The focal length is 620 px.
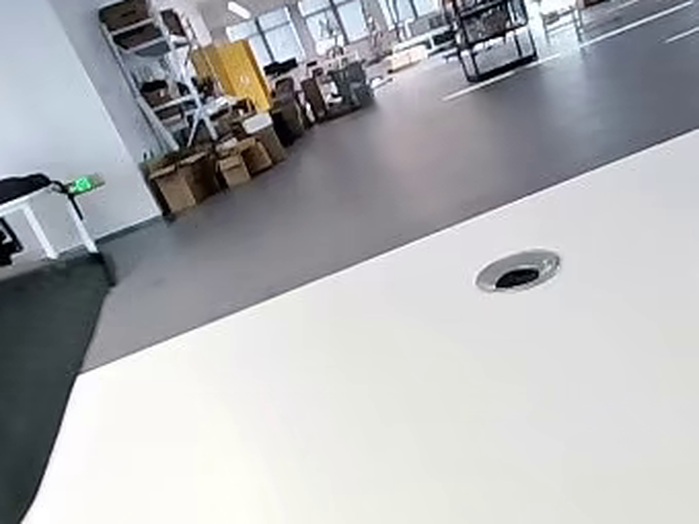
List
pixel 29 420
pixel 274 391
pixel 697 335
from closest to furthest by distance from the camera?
pixel 29 420, pixel 697 335, pixel 274 391

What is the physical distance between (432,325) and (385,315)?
6.4 centimetres

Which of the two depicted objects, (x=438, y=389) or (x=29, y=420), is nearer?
(x=29, y=420)

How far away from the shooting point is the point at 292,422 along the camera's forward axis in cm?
39.3

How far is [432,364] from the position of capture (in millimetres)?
388

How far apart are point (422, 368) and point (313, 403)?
0.07m

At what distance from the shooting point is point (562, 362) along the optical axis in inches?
12.93

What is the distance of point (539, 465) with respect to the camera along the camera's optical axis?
260 millimetres

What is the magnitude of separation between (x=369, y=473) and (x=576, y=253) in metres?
0.24

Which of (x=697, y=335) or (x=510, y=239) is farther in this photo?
(x=510, y=239)

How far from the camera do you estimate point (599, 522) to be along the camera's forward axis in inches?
8.57

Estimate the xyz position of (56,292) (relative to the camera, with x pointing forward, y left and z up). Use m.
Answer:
(0.091, 0.038, -0.004)

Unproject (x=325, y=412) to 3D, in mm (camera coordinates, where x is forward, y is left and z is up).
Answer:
(389, 13, -92)

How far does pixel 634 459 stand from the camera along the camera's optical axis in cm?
23.9

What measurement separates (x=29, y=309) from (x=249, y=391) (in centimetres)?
39.0

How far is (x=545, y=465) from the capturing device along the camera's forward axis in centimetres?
25.8

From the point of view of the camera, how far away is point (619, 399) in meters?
0.28

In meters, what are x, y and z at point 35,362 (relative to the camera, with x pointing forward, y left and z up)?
(0.086, 0.038, -0.013)

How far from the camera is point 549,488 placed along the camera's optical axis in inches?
9.64

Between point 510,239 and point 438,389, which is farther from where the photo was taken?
point 510,239

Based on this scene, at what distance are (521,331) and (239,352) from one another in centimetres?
26.0

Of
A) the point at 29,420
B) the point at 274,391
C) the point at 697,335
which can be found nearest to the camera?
the point at 29,420

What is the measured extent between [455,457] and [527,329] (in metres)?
0.12
